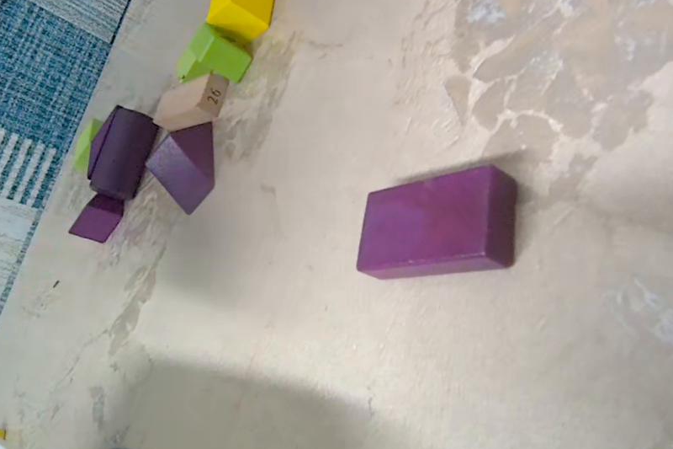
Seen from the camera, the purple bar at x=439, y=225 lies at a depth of 7in.
